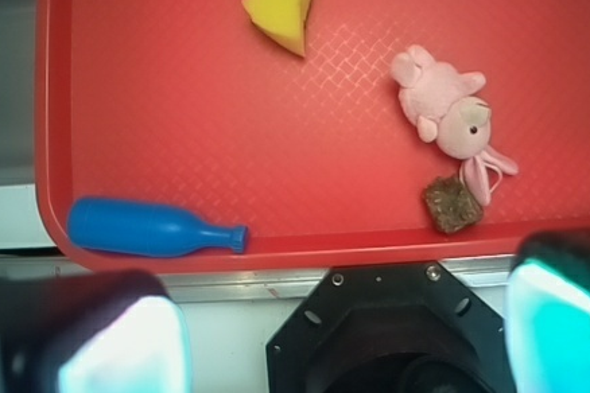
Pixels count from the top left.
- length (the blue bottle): 12 centimeters.
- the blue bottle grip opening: 3 centimeters.
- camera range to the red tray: 30 centimeters.
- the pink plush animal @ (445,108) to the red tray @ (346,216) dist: 10 centimeters.
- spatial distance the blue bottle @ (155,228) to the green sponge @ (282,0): 17 centimeters.
